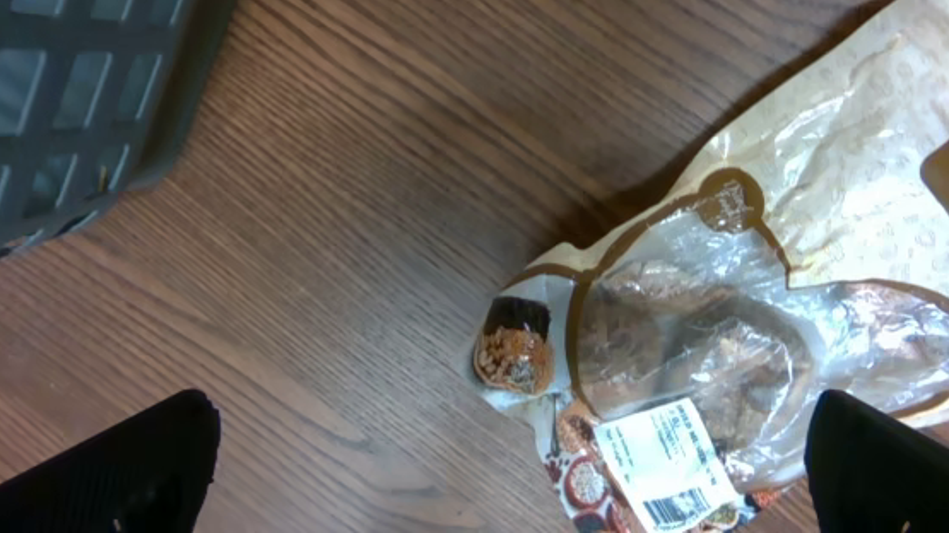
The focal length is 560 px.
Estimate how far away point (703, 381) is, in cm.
20.1
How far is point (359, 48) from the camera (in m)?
0.228
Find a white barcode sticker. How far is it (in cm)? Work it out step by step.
Position in the image: (662, 462)
Opposite edges: (622, 487), (711, 444)
Apparent size = √((711 − 622)² + (487 − 444)²) = 99 px
Physical size ≈ 3.8 cm
Distance = focal length × physical size / apparent size = 560 × 3.8 / 99 = 21.5 cm
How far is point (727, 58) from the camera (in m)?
0.201
